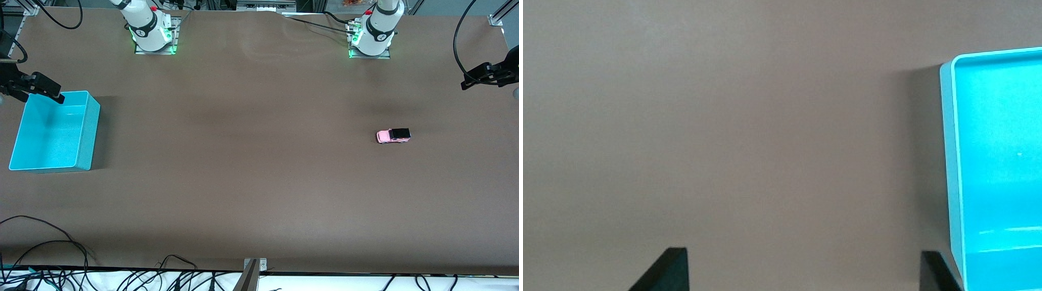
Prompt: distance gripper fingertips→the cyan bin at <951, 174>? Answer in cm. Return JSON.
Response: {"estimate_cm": 43.1}

